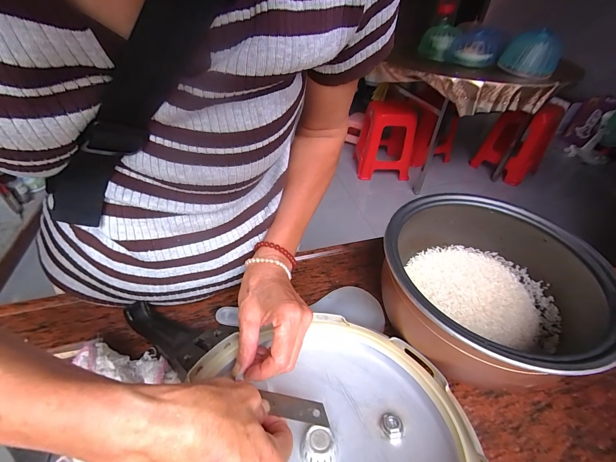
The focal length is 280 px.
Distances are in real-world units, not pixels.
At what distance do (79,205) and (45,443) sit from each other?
0.549 ft

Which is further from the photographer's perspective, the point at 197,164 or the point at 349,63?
the point at 349,63

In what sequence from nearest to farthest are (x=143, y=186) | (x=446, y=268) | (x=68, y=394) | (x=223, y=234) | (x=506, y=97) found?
1. (x=68, y=394)
2. (x=143, y=186)
3. (x=223, y=234)
4. (x=446, y=268)
5. (x=506, y=97)

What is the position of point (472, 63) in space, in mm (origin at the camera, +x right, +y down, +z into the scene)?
(749, -764, 1277)

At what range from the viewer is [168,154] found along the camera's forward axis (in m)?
0.210

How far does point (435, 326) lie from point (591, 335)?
5.98 inches

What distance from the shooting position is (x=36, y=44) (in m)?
0.128

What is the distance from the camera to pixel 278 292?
261 mm

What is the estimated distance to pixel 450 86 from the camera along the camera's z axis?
1175mm

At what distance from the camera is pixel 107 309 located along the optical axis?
336mm

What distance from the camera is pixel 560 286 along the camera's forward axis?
291 mm

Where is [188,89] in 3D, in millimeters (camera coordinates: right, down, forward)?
(-74, -88, 174)

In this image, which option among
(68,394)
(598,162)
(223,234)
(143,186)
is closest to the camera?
(68,394)

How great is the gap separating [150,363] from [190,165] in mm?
209

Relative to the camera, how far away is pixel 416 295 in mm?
230

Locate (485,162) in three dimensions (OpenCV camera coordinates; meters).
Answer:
(1.134, -0.435, 1.788)

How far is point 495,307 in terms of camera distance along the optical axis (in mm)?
317

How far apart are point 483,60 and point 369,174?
2.705ft

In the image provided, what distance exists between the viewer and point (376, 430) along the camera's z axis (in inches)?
9.30

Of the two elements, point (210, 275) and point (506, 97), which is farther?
point (506, 97)

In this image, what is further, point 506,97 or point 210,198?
point 506,97

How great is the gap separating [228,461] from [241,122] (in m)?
0.209

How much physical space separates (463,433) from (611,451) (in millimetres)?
163
